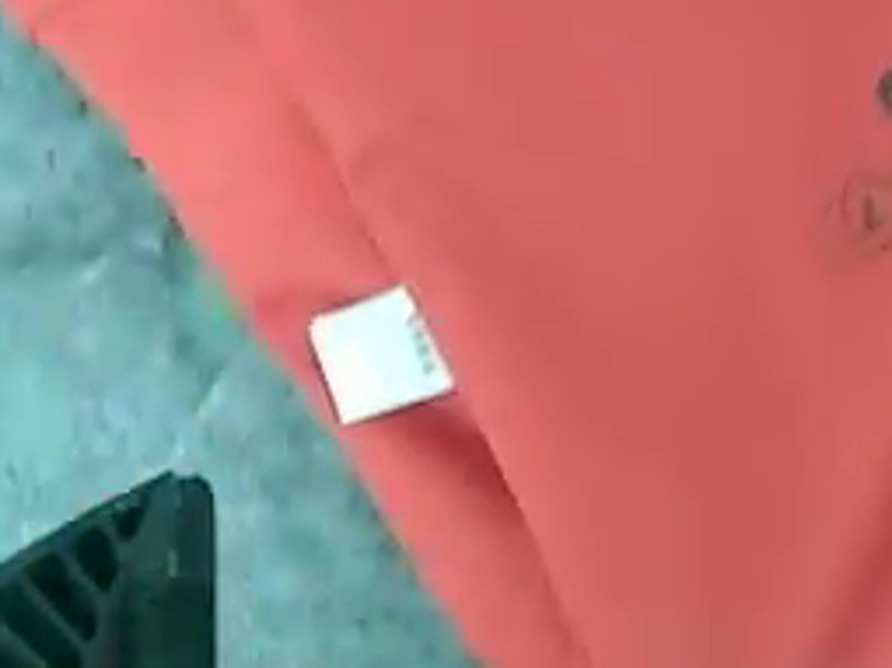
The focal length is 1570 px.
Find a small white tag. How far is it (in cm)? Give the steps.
Pixel: (379, 354)
Edges: (323, 377), (432, 337)
Apparent size = sqrt((432 - 323)^2 + (377 - 337)^2) = 116 px
Physical size: about 1.5 cm
Distance = focal length * physical size / apparent size = 1570 * 1.5 / 116 = 20.3 cm
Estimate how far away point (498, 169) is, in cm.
20.5
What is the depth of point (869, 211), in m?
0.213
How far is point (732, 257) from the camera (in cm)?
20.9
